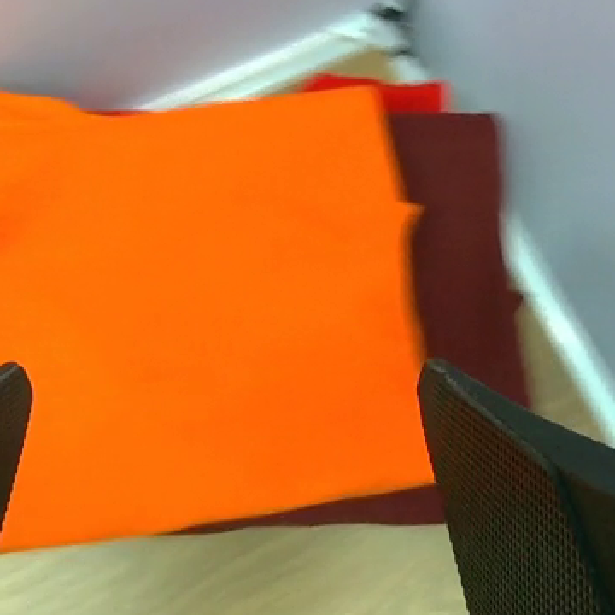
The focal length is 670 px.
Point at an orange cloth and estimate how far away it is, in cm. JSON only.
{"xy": [192, 275], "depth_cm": 32.0}
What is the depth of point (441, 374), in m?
0.136
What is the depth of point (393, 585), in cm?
33.7
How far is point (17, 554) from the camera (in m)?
0.344
